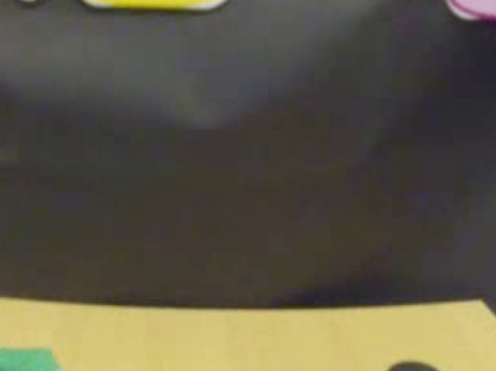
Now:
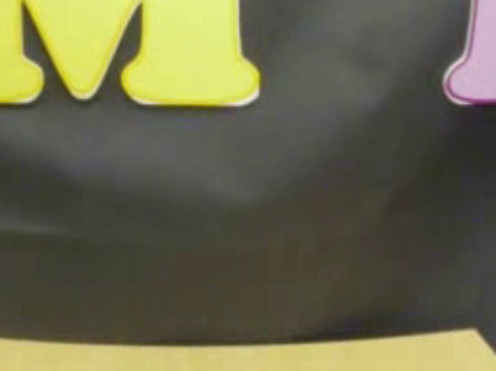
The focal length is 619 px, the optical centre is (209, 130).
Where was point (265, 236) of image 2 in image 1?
[234, 169]
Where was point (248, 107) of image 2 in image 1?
[216, 11]
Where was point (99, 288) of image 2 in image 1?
[40, 229]
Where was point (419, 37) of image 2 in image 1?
out of view
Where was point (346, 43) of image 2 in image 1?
out of view
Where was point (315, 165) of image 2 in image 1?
[294, 83]
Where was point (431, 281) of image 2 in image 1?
[431, 238]
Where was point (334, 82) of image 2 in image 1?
out of view
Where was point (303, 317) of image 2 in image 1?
[281, 274]
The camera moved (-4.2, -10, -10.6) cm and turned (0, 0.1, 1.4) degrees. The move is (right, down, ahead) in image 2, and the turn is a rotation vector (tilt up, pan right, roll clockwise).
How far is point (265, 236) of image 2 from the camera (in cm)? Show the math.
Same point in image 1: (234, 169)
Lens distortion: too large to triangulate
Depth by eye ≈ 73.3 cm
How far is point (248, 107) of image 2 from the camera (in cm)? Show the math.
Same point in image 1: (216, 11)
Lens distortion: too large to triangulate
Depth by eye ≈ 69.9 cm
